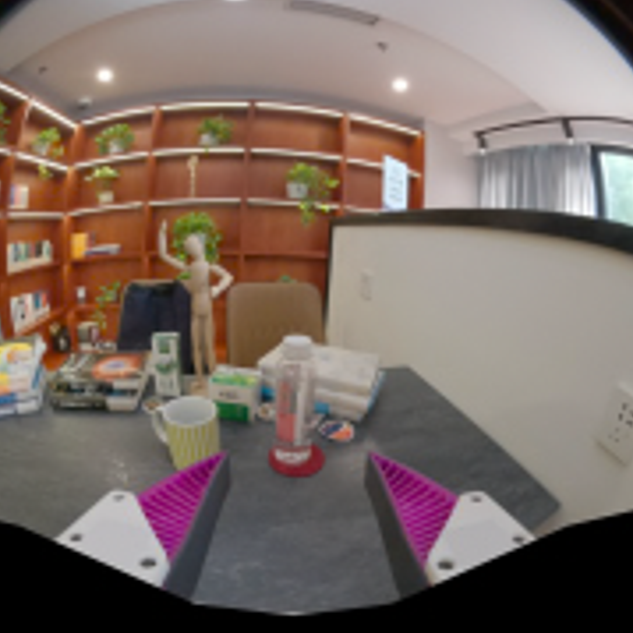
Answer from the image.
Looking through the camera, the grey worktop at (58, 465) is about 308mm away.
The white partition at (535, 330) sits 419mm from the camera.
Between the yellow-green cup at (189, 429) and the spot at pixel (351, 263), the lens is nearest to the yellow-green cup at (189, 429).
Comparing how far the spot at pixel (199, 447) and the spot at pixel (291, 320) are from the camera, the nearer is the spot at pixel (199, 447).
